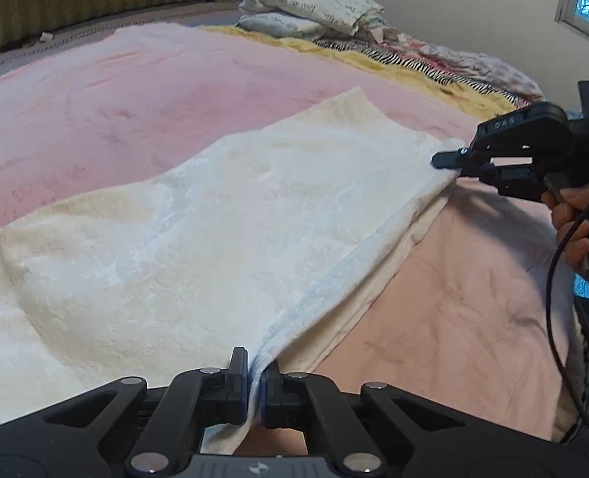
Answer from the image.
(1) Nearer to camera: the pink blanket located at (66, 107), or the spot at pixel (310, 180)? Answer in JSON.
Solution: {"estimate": "spot at pixel (310, 180)"}
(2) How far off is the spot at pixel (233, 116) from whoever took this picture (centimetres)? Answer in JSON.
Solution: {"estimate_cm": 36.2}
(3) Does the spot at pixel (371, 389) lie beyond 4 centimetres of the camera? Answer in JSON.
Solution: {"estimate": true}
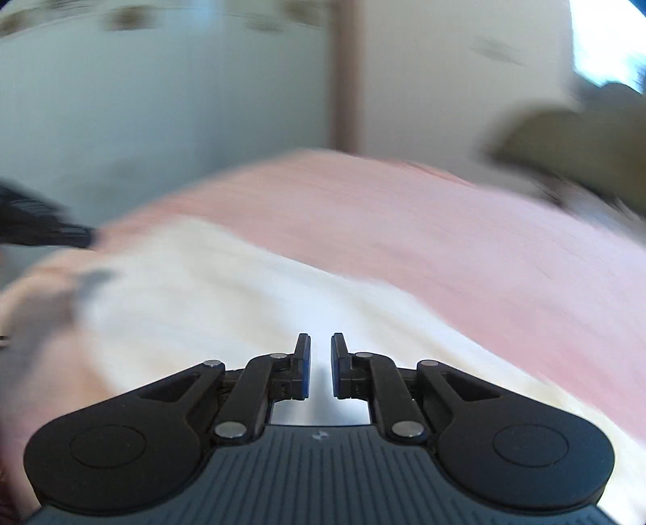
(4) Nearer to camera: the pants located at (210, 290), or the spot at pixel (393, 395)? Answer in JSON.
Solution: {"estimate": "spot at pixel (393, 395)"}
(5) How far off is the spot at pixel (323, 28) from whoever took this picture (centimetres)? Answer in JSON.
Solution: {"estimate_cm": 118.5}
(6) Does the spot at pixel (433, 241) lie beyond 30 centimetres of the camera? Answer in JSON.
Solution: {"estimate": true}
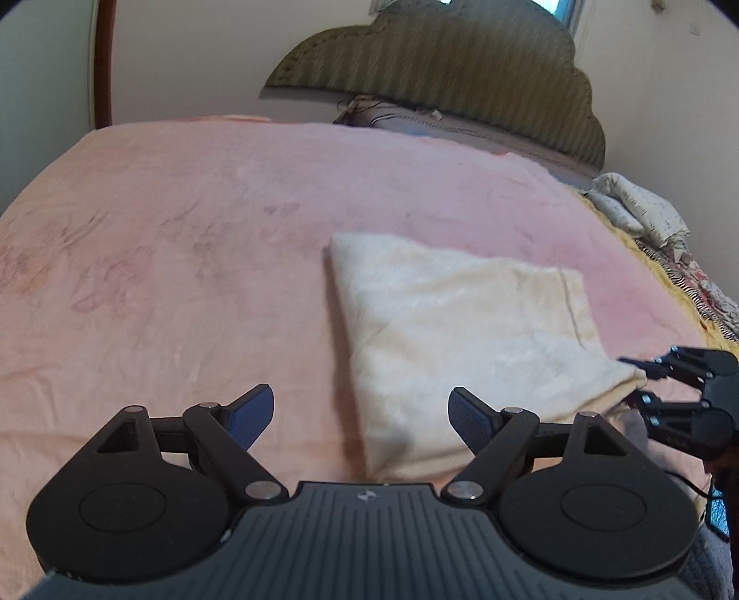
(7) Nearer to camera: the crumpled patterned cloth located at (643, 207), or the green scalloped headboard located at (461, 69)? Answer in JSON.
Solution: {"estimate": "crumpled patterned cloth"}
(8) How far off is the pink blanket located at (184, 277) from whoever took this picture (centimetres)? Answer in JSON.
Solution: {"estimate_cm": 28.4}
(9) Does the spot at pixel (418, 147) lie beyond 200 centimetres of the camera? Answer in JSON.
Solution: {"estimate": false}
